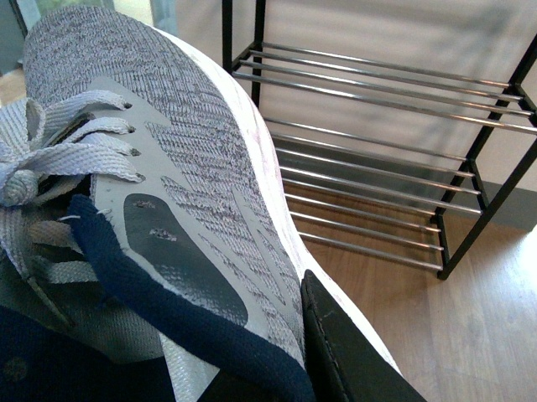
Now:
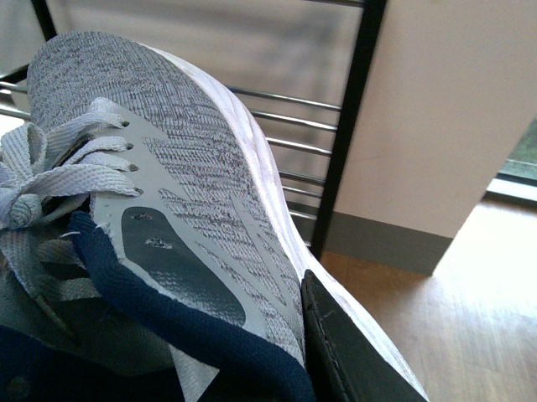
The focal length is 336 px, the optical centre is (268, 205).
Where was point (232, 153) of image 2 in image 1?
[235, 145]
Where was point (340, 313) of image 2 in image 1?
on the gripper
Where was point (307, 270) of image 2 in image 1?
on the gripper
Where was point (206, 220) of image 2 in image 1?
[209, 212]
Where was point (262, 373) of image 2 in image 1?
on the gripper
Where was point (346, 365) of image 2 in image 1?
on the gripper
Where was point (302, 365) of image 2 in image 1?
on the gripper
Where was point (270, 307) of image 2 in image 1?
moved
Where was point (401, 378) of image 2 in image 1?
on the gripper
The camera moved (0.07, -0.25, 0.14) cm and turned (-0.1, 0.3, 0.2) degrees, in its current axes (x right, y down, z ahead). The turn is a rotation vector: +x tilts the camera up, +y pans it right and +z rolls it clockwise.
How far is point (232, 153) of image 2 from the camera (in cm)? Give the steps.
Same point in image 1: (235, 145)
Lens distortion: small
Corrected for the turn = (235, 145) rotated by (0.1, -0.3, -0.2) degrees = (233, 144)
Shift in y = 144 - 153 = -9 px, too small to triangulate
Depth by eye ≈ 11.4 cm
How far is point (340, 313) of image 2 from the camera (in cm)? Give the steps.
Same point in image 1: it moves with the camera, so can't triangulate
Depth by eye ≈ 7.5 cm
